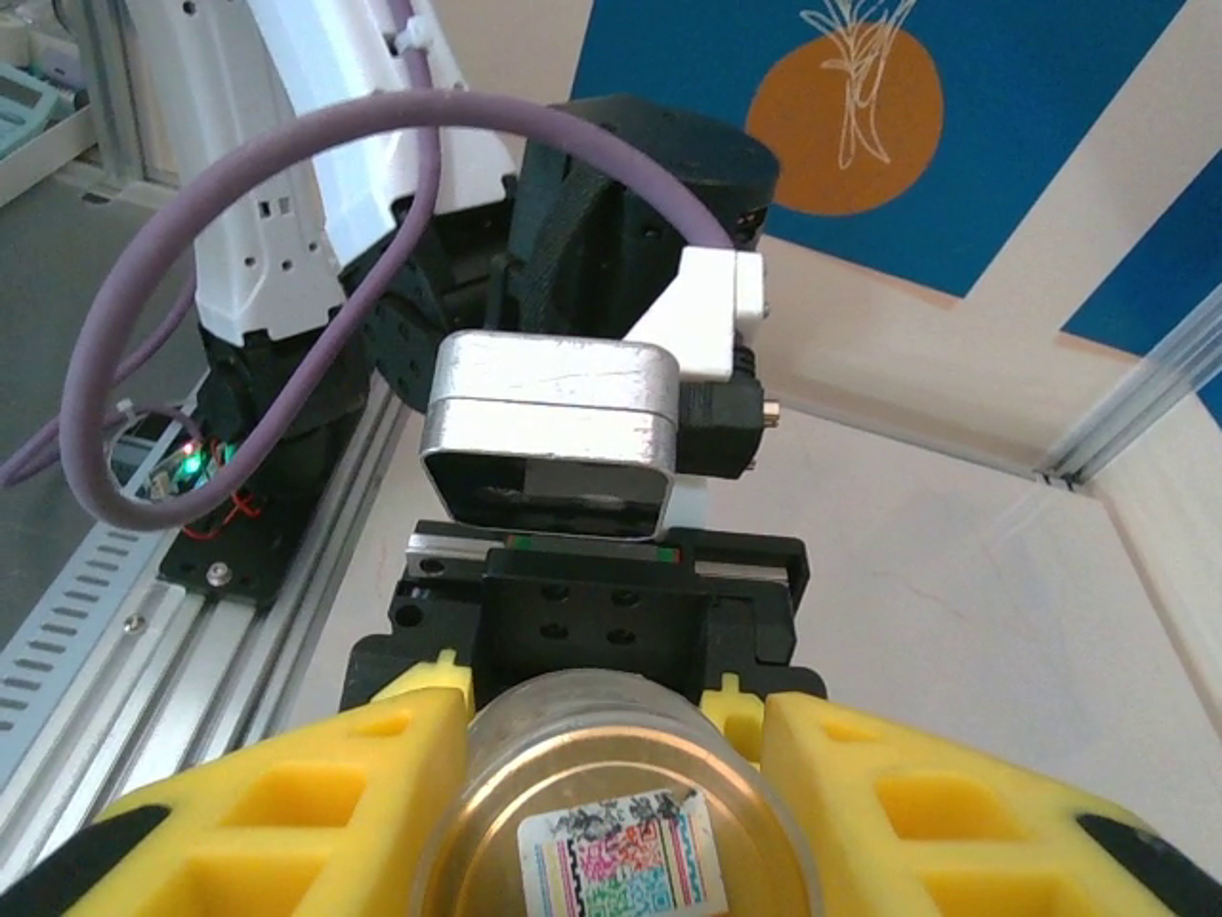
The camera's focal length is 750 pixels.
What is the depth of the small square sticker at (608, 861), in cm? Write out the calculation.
True size ≈ 1.8 cm
Edges: (522, 872), (714, 848)
Size in the image = sqrt((714 - 522)^2 + (872 - 848)^2) = 193 px
Depth = focal length * true size / size in the image = 750 * 1.8 / 193 = 7.0 cm
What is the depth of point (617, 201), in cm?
18.1
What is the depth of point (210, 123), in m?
0.333
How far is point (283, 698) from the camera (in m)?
0.426
